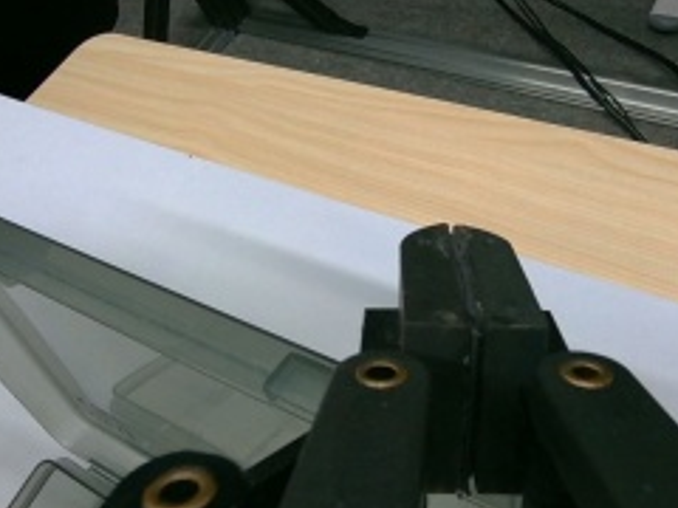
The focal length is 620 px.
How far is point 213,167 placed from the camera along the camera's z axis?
0.371 metres

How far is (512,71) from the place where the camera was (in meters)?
1.211

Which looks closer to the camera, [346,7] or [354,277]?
[354,277]

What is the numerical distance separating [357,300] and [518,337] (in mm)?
219

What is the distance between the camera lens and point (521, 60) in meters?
1.217

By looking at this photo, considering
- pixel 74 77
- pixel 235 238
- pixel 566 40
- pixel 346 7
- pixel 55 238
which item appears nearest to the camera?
pixel 235 238

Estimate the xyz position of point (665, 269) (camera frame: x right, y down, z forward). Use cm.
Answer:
(15.5, 0.8, 27.9)

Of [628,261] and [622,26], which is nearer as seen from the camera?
[628,261]

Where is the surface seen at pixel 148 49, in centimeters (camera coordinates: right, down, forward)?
(-14.7, -16.0, 49.1)

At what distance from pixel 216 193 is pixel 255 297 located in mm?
79

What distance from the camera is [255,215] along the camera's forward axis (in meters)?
0.342

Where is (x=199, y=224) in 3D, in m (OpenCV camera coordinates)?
(-0.077, -0.017, 0.351)

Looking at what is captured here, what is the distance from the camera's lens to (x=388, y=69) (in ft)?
4.324

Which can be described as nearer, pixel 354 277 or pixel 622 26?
pixel 354 277

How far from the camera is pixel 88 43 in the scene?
1.706 ft

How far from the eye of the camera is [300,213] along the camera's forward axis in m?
0.333

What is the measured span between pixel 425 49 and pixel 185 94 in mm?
975

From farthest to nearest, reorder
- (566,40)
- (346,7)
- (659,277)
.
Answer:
(346,7) > (566,40) > (659,277)

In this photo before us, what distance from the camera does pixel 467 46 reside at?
4.211ft

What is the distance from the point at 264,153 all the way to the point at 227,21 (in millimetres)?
1244

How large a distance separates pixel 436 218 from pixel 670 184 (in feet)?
0.402

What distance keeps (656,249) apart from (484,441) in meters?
0.246

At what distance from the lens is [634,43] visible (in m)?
1.146
